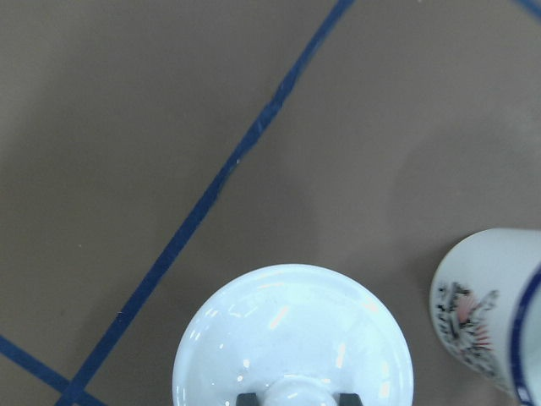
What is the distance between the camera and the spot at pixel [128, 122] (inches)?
10.2
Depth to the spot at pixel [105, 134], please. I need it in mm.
258
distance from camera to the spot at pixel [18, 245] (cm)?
25.4
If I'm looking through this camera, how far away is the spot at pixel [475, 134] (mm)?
270
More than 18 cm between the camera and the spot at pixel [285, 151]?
Yep
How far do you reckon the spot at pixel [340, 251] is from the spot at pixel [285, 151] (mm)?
77
